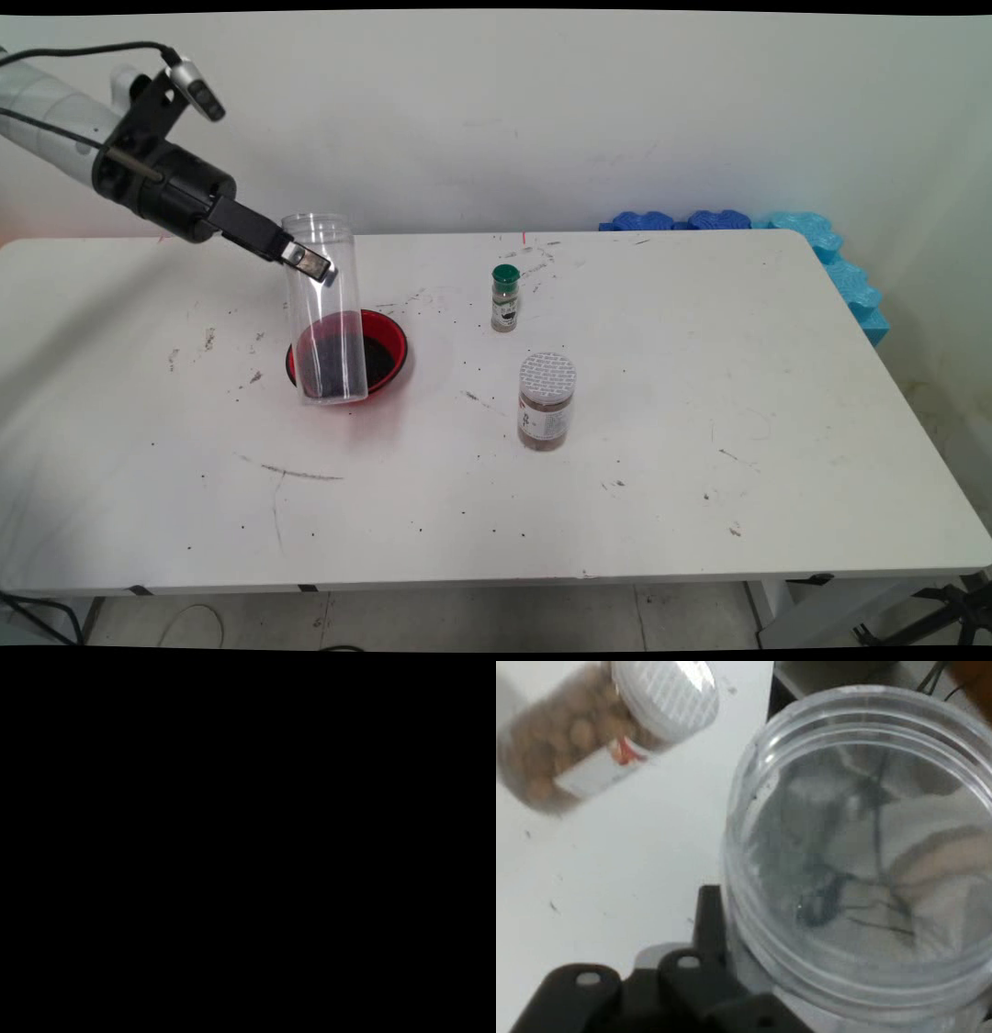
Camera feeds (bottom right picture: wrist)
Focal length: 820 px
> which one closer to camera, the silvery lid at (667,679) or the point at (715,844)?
The silvery lid at (667,679).
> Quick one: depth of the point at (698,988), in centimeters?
Approx. 13.7 cm.
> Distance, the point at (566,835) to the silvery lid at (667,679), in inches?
Approx. 5.0 in.
